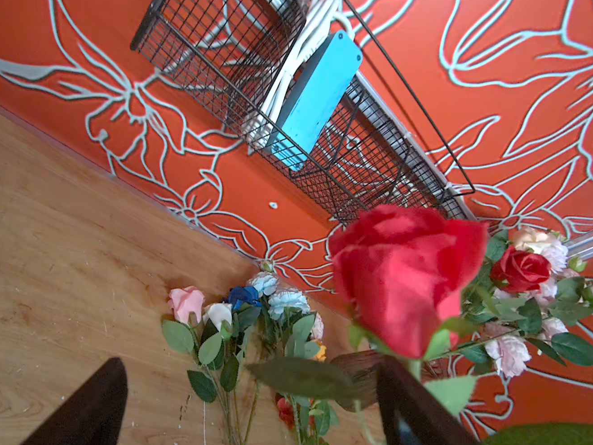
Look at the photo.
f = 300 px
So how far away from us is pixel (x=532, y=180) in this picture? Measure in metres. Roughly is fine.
0.65 metres
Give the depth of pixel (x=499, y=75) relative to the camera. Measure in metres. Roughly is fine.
0.49 metres
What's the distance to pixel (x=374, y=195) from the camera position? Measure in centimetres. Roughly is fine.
62 centimetres
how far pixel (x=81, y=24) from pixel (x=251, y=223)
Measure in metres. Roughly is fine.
0.43 metres
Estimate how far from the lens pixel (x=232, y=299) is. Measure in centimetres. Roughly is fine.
55 centimetres
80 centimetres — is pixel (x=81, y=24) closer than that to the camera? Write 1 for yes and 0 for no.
1
